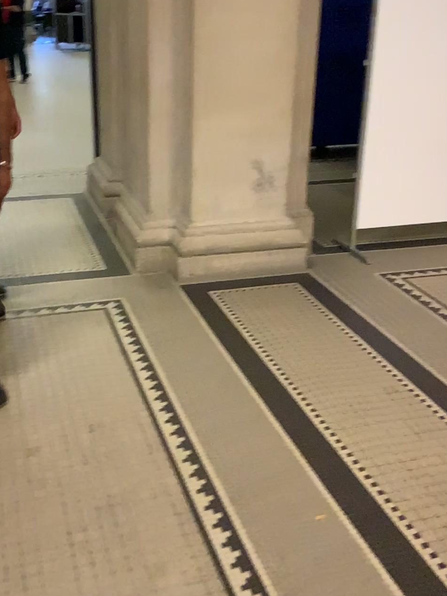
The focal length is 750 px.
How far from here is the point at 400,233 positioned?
4.63 meters

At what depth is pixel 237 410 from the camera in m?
2.70

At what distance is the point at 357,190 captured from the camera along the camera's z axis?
4.27 metres

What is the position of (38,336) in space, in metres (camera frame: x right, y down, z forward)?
(-0.79, 0.16, 3.21)

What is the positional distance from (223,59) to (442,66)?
4.36 ft

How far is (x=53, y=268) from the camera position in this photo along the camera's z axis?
394 cm

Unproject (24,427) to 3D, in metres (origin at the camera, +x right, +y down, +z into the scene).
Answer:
(-0.68, 0.44, 2.55)

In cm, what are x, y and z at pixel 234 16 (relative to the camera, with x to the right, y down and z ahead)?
(5, -133, 353)

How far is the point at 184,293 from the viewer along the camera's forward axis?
369 cm

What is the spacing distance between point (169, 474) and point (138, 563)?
1.30 ft

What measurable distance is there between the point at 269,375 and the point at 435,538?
0.99 m

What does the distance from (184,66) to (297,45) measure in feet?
1.91

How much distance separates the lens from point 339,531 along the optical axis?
2132 millimetres

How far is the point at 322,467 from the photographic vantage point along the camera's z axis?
241 cm

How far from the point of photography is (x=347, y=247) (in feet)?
14.4

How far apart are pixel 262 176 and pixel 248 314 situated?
0.87 meters

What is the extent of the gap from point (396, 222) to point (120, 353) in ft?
6.66

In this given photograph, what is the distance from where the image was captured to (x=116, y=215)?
414 centimetres
